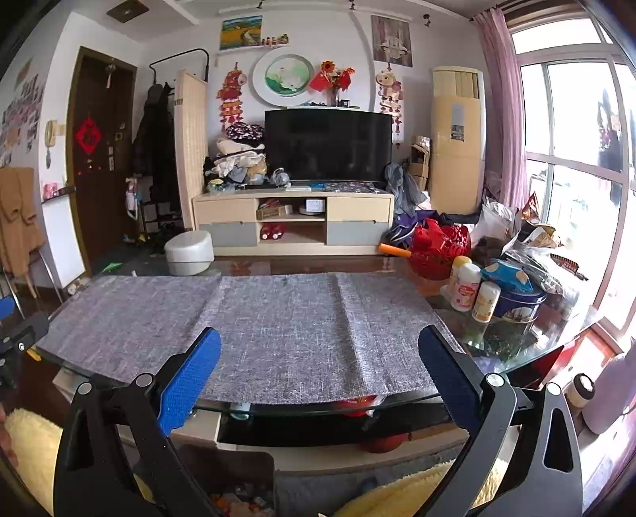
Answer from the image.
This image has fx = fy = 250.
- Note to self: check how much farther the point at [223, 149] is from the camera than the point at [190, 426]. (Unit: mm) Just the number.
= 1367
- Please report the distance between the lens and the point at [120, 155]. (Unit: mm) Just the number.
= 1740
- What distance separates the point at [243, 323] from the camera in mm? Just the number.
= 467
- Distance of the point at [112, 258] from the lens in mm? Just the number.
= 1717
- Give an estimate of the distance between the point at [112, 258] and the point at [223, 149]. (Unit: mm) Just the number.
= 1471
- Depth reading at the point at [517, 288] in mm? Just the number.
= 398
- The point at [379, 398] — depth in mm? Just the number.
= 304
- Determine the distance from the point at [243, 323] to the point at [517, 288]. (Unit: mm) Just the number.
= 589
